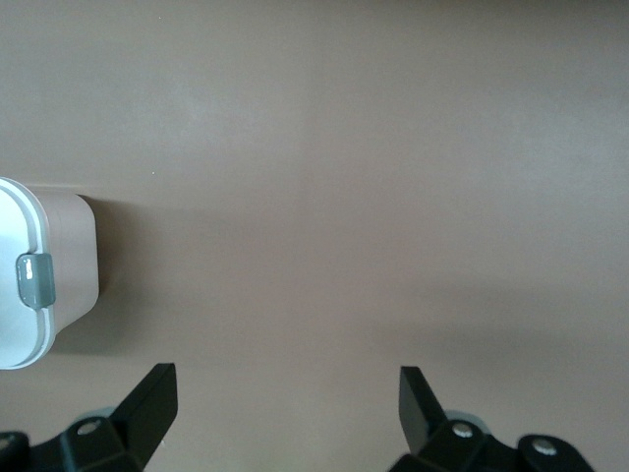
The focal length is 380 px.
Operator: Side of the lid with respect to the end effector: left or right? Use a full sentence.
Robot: With the gripper as reference, the lid sits to the left.
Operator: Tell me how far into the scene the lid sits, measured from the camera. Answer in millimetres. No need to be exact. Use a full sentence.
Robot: The lid sits 404mm from the camera.
